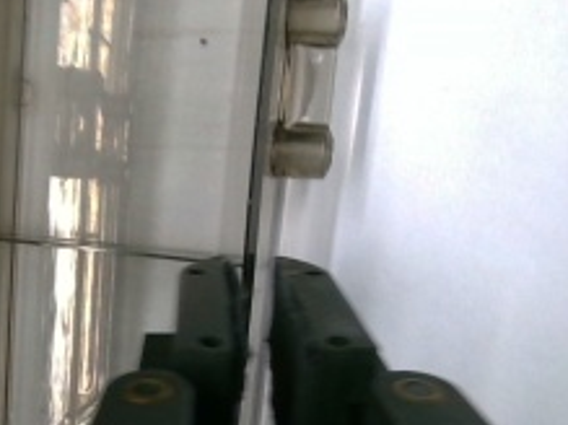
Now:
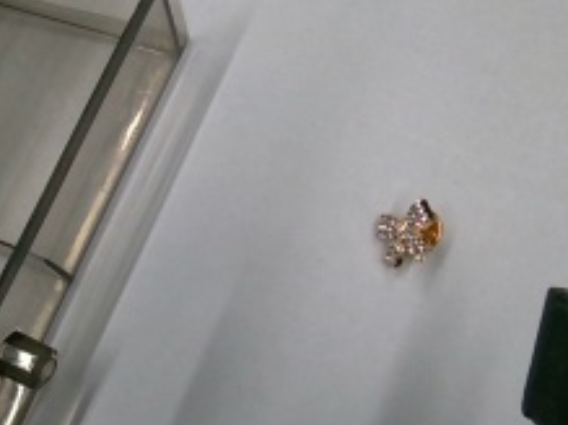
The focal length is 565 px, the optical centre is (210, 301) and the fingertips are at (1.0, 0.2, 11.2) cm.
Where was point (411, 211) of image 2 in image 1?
out of view
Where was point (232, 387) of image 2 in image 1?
out of view
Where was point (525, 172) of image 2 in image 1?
out of view
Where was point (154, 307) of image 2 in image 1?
out of view
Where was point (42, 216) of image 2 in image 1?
out of view
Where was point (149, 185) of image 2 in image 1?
out of view
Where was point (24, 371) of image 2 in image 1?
[323, 30]
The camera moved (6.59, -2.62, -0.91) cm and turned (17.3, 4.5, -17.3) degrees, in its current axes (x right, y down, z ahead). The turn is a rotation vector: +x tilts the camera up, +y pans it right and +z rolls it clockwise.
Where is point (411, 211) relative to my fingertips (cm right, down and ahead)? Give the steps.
Same point in image 1: out of view, so can't triangulate
Estimated depth: about 13.3 cm
Right of the camera = (x - centre x) * depth / focal length = (411 - 210) * 13.3 / 565 = 4.7 cm
Down from the camera = (y - centre y) * depth / focal length = (211 - 301) * 13.3 / 565 = -2.1 cm
From the fingertips = (right, down, depth) - fingertips = (4.7, -2.1, 13.3) - (1.0, 0.2, 11.2) = (3.7, -2.3, 2.1) cm
Between the fingers? no
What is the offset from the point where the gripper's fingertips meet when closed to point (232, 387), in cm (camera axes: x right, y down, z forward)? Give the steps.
Same point in image 1: out of view, so can't triangulate
Estimated depth: about 13.8 cm
Right of the camera = (x - centre x) * depth / focal length = (232 - 210) * 13.8 / 565 = 0.5 cm
Down from the camera = (y - centre y) * depth / focal length = (387 - 301) * 13.8 / 565 = 2.1 cm
From the fingertips = (right, down, depth) - fingertips = (0.5, 2.1, 13.8) - (1.0, 0.2, 11.2) = (-0.5, 1.9, 2.6) cm
Between the fingers? no
